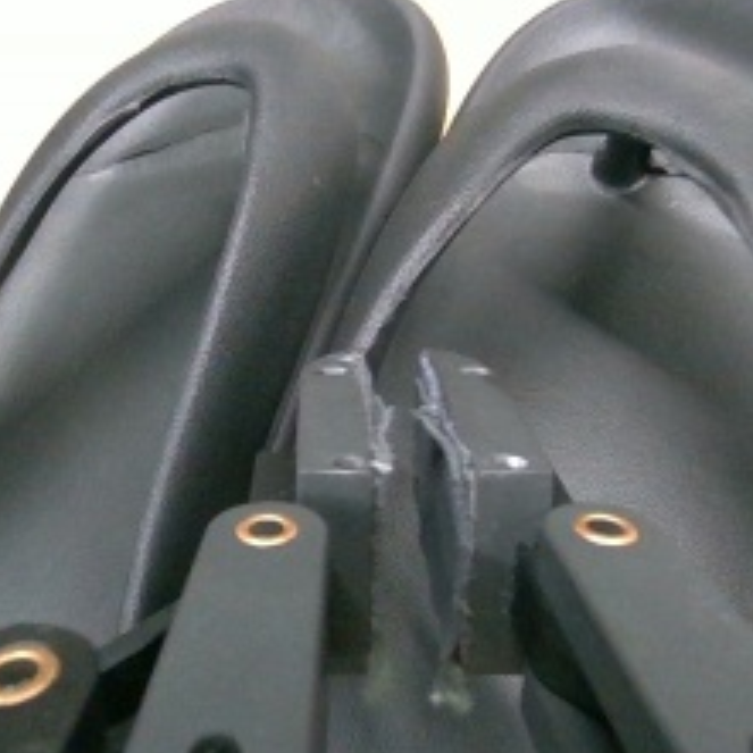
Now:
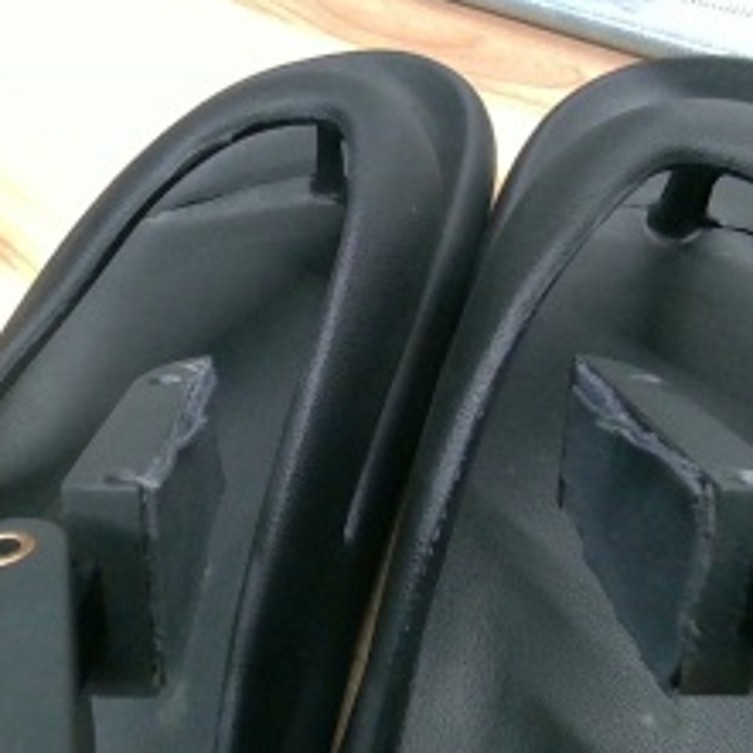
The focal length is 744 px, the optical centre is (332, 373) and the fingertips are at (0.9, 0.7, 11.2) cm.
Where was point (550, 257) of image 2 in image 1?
[423, 243]
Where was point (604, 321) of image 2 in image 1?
[534, 282]
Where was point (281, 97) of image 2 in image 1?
[190, 57]
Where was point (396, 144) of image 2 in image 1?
[304, 105]
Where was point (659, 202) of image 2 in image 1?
[604, 149]
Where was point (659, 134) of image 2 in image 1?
[561, 97]
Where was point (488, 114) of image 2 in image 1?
[444, 44]
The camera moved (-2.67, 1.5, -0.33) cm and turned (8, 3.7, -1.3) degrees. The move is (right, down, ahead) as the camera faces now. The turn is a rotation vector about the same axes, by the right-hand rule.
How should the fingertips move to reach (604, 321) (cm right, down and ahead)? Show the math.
Match in image 1: (534, 282)
Lens distortion: small
Corrected for the turn = (534, 282) rotated by (-8, -3.7, 1.3) degrees = (483, 391)
Shift in x = 483 - 604 = -121 px
Pixels from centre = 483 - 332 = 151 px
Depth = (focal length * move right - pixels from centre * move ahead) / shift = (744 * (-2.67) - 151 * (-0.33)) / (-121) = (-1986.48 - (-49.83)) / (-121) = -1936.65 / (-121) = 16.0 cm
Right of the camera = (x - centre x) * depth / focal length = (604 - 332) * 16.0 / 744 = 5.8 cm
Down from the camera = (y - centre y) * depth / focal length = (321 - 373) * 16.0 / 744 = -1.1 cm
From the fingertips = (right, down, depth) - fingertips = (5.8, -1.1, 16.0) - (0.9, 0.7, 11.2) = (4.9, -1.8, 4.8) cm
Would closing now pinch that exact spot? no
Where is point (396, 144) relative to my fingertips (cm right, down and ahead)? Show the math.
Match in image 1: (304, 105)
Lens distortion: small
Corrected for the turn = (304, 105) rotated by (-8, -3.7, 1.3) degrees = (262, 216)
Shift in x = 262 - 396 = -134 px
Pixels from centre = 262 - 332 = -70 px
Depth = (focal length * move right - pixels from centre * move ahead) / shift = (744 * (-2.67) - (-70) * (-0.33)) / (-134) = (-1986.48 - 23.1) / (-134) = -2009.58 / (-134) = 15.0 cm
Right of the camera = (x - centre x) * depth / focal length = (396 - 332) * 15.0 / 744 = 1.3 cm
Down from the camera = (y - centre y) * depth / focal length = (144 - 373) * 15.0 / 744 = -4.6 cm
From the fingertips = (right, down, depth) - fingertips = (1.3, -4.6, 15.0) - (0.9, 0.7, 11.2) = (0.4, -5.3, 3.8) cm
Would closing now pinch that exact spot? no
